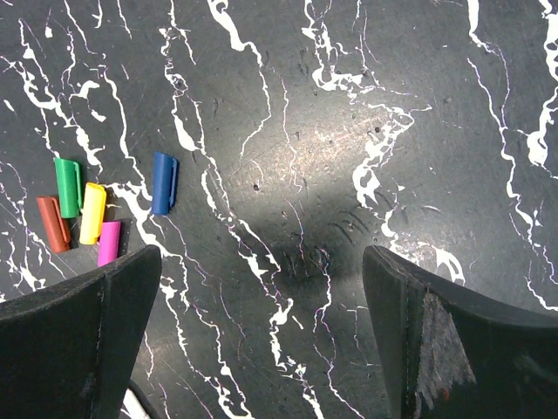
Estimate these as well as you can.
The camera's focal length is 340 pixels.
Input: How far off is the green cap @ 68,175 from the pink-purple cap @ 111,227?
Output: 0.047 m
